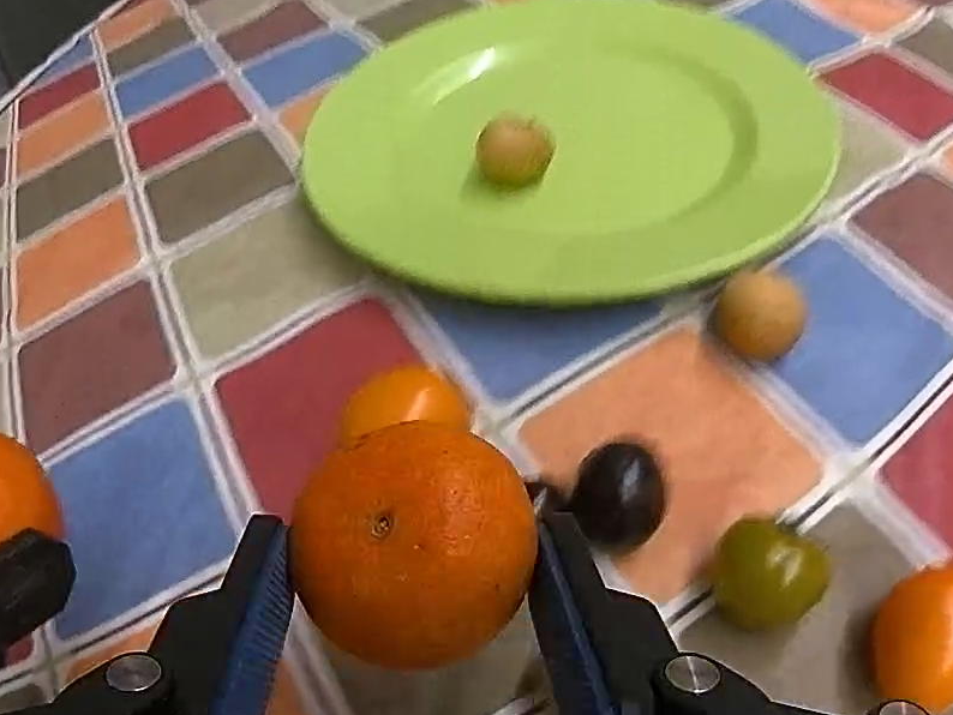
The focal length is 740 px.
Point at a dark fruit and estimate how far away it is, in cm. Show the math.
Location: (622, 496)
Endpoints: (603, 548), (637, 443)
Apparent size = √((637 − 603)² + (548 − 443)²) = 110 px
True size ≈ 2.6 cm
Depth = focal length × true size / apparent size = 740 × 2.6 / 110 = 17.5 cm
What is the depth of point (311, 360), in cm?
23.9
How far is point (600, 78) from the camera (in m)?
0.310
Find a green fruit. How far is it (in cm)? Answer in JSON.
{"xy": [769, 575], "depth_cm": 14.2}
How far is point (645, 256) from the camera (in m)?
0.219
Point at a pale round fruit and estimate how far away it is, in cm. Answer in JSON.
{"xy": [760, 314], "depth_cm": 19.1}
